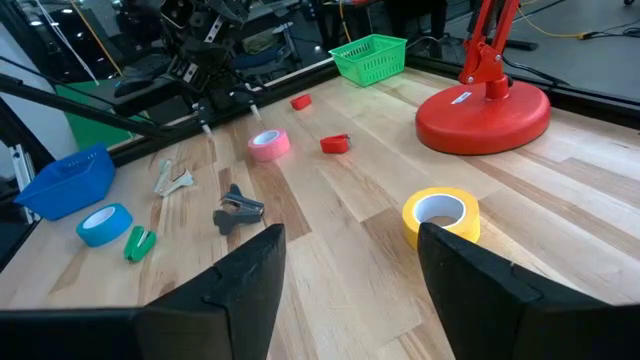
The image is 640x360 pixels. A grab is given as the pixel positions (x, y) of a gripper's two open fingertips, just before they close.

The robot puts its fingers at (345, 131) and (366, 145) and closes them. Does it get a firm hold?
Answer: No

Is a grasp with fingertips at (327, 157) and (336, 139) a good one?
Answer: Yes

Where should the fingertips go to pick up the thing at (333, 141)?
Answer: [[315, 149], [356, 147]]

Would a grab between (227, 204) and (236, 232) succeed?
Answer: Yes

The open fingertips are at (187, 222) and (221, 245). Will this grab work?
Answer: No

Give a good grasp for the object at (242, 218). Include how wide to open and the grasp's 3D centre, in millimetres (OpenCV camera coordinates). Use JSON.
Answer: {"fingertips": [[237, 234], [246, 192]], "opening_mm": 79, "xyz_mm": [-98, 37, 380]}

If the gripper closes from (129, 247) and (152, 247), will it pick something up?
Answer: Yes

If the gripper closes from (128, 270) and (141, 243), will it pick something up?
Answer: No

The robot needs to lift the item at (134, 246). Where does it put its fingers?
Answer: [[115, 257], [172, 228]]

